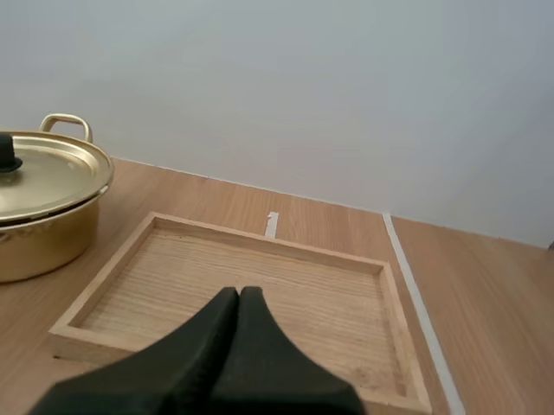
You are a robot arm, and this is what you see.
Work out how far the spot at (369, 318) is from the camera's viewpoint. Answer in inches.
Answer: 12.0
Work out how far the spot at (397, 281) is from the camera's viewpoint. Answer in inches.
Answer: 14.6
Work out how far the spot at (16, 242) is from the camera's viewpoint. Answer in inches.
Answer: 9.7
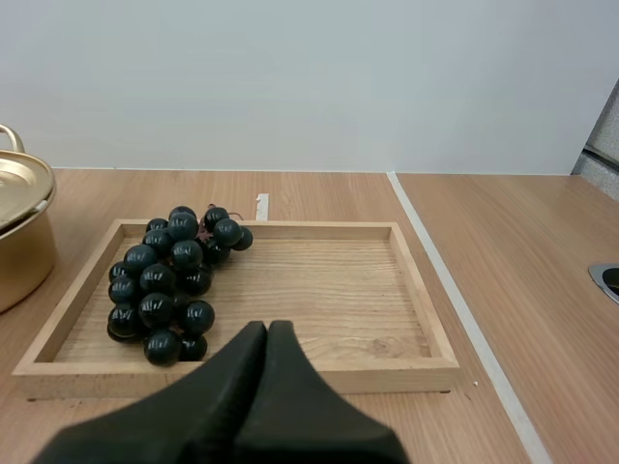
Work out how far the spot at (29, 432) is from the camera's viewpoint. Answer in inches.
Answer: 8.2
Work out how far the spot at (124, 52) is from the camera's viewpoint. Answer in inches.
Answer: 15.4
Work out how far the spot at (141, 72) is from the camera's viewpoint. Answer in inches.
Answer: 15.9
